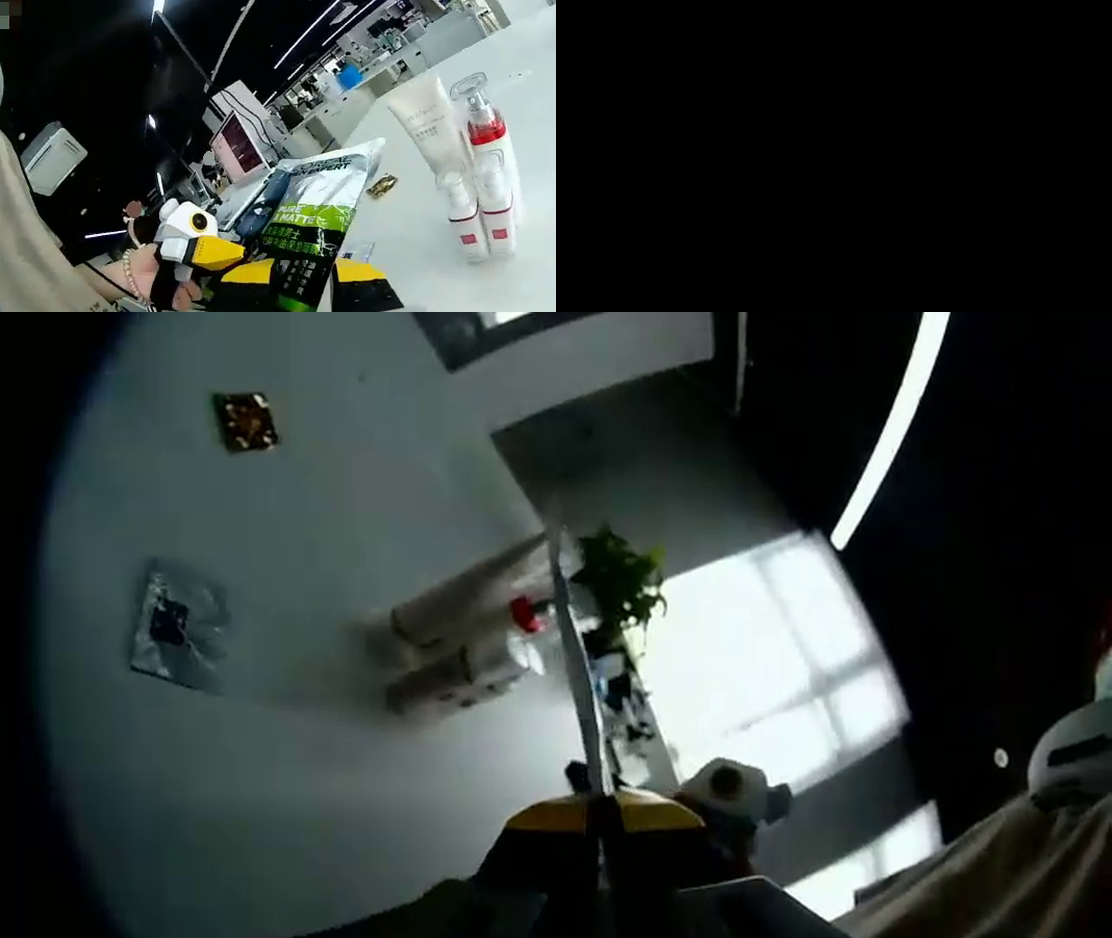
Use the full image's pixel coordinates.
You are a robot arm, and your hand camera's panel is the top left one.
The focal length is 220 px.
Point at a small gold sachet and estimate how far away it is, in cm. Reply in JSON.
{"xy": [382, 185], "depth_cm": 43.6}
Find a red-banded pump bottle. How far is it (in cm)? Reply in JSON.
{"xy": [481, 128], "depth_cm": 13.6}
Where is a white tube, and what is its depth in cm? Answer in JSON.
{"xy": [424, 122], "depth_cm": 17.7}
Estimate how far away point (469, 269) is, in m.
0.160
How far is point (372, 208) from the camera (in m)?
0.399
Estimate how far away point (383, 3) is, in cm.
362.7
